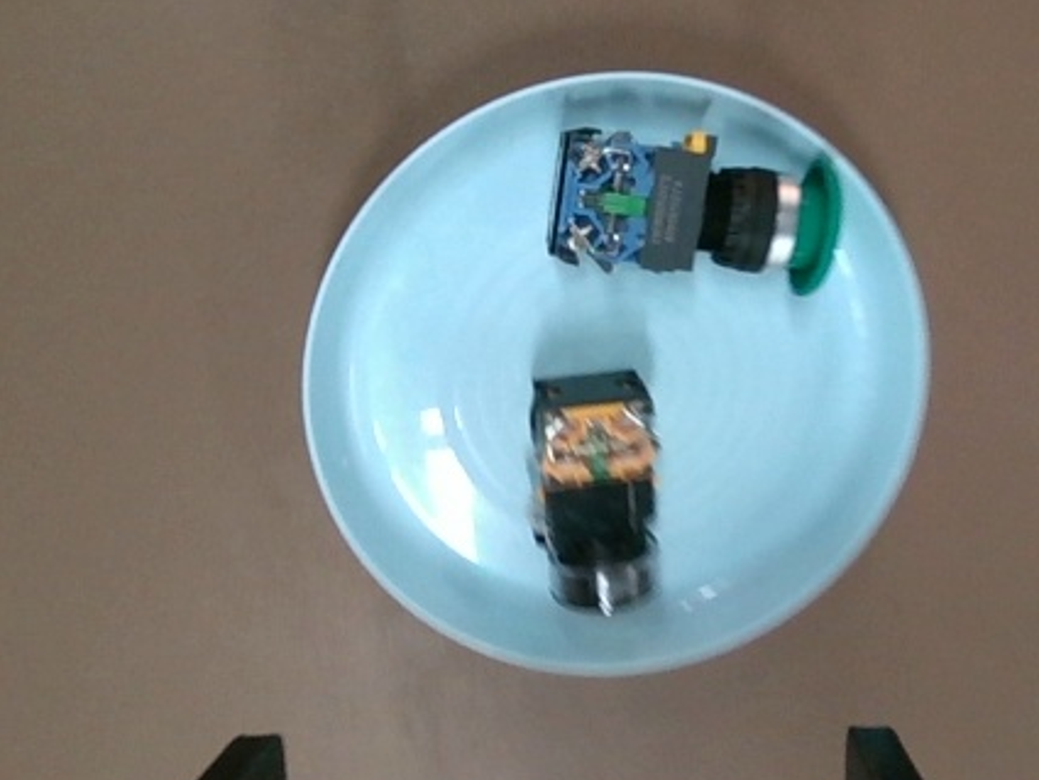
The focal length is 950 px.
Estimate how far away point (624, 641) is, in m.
0.314
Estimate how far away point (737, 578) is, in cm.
32.3
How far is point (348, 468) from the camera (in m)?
0.283
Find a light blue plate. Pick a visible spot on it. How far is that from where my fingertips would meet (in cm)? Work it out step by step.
Where the fingertips would meet: pixel (571, 750), depth ≈ 16.4 cm
Light blue plate: pixel (788, 399), depth ≈ 30.7 cm
Ahead = object depth − fingertip depth = 30.7 − 16.4 = 14.3 cm
Right of the fingertips ≈ 6.1 cm
Down from the fingertips ≈ -6.0 cm
Straight-line distance = √(ahead² + right² + down²) = √(14.3² + 6.1² + (-6.0)²) = 16.7 cm
